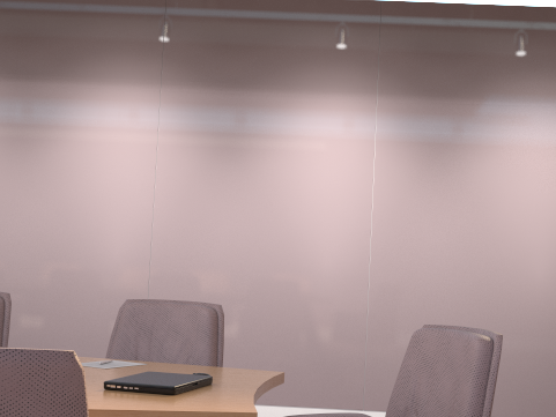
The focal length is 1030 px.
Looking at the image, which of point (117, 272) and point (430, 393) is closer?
point (430, 393)

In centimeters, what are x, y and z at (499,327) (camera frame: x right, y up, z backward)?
(155, -83, -712)

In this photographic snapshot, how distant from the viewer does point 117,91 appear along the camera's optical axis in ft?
24.4

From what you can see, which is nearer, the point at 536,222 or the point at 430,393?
the point at 430,393

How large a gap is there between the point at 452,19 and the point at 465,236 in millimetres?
1557

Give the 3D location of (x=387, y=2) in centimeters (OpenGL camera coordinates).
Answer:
(79, 148, -730)

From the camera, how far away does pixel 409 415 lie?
356 centimetres

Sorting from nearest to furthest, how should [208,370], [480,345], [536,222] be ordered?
[480,345] → [208,370] → [536,222]

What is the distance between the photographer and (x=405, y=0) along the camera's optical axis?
7.62 m

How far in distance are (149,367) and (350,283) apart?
3655 millimetres

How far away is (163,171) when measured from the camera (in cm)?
737

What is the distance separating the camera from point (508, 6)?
7.23 metres

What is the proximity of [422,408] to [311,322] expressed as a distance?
12.2 ft

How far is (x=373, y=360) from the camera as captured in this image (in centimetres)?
718

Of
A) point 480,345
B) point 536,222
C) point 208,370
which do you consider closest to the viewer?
point 480,345

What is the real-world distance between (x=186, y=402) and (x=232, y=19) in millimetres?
4888

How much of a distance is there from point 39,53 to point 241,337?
2514 millimetres

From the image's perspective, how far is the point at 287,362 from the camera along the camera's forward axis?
7.23 metres

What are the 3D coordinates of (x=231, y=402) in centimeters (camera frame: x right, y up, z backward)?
(-13, -55, -292)

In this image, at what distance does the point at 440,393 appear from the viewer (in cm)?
346

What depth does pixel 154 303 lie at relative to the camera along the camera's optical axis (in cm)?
453

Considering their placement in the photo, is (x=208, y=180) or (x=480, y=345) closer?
(x=480, y=345)

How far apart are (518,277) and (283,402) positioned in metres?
1.86
